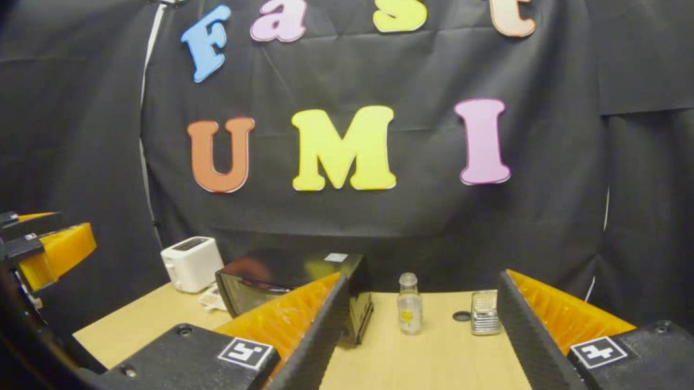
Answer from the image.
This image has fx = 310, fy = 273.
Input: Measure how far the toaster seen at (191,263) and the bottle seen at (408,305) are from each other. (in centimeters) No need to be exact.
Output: ~72 centimeters
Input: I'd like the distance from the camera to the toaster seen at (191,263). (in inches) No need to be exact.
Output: Maybe 35 inches.
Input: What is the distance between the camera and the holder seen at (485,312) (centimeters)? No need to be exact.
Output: The depth is 61 centimeters.
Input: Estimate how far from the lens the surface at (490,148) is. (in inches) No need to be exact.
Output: 33 inches.
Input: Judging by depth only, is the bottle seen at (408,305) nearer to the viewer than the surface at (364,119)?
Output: yes
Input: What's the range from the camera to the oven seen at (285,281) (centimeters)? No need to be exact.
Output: Roughly 67 centimeters.
